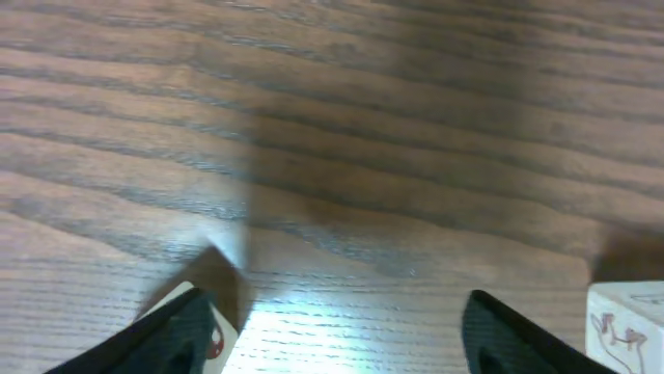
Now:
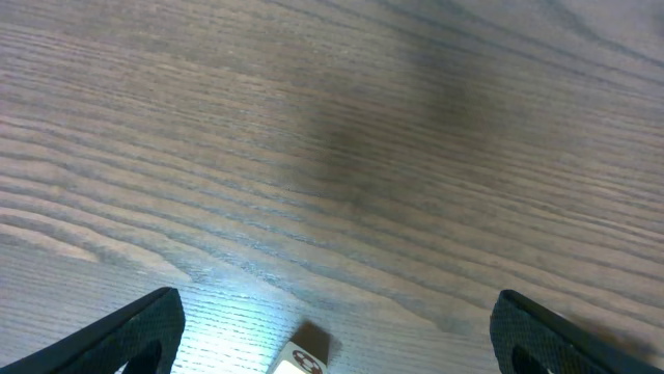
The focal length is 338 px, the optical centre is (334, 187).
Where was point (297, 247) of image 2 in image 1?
[104, 163]
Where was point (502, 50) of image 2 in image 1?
out of view
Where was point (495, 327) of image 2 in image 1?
on the gripper
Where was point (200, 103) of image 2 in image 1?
out of view
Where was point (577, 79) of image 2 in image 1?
out of view
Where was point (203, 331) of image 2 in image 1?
out of view
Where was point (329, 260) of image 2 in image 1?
[166, 178]
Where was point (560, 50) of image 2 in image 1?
out of view
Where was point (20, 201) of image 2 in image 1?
out of view
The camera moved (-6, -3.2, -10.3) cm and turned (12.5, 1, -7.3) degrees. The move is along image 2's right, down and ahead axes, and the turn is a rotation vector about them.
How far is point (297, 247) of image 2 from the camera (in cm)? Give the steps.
In image 1: (104, 163)
Lens distortion: small
Corrected for the turn = (104, 163) rotated by (-12.5, -1, 7.3) degrees = (96, 207)
Disparity in x = 96 − 297 = -201 px
Pixels from centre = 96 − 334 = -238 px
Depth = (focal length × move right − pixels from centre × move ahead) / disparity = (338 × (-6) − (-238) × (-10.3)) / (-201) = (-2028 − 2451.4) / (-201) = -4479.4 / (-201) = 22.3 cm
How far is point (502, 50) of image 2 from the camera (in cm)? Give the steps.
In image 1: out of view, so can't triangulate
Depth by eye ≈ 24.4 cm
